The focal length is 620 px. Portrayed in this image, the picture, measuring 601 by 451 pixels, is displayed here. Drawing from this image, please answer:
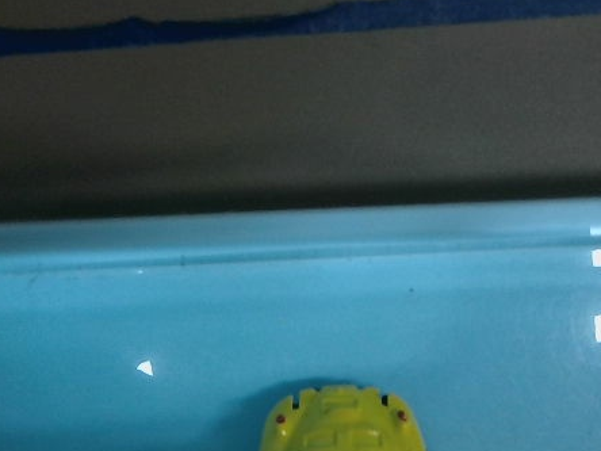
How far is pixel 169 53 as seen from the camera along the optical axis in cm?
20.3

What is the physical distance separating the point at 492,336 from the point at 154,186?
0.119 metres

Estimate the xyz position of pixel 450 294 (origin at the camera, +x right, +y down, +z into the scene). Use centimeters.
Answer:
(4.8, 2.2, 20.1)

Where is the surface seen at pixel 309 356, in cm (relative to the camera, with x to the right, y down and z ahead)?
(0.3, 4.2, 20.1)

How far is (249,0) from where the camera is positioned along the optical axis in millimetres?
202

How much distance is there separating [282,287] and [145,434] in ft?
0.212

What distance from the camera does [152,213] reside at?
20.4 cm

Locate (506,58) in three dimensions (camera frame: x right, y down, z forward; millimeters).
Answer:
(67, -54, 201)

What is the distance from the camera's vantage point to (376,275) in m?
0.201

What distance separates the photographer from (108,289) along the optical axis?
8.04 inches

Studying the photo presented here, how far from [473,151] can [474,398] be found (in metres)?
0.079

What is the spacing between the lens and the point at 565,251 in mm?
200

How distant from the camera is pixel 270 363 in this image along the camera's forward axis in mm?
202

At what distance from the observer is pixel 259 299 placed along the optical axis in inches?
7.96

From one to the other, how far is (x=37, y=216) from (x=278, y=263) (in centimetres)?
8.0

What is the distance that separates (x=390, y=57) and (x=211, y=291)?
96mm

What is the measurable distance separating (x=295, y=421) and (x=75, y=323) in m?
0.079

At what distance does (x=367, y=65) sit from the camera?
20.2 cm
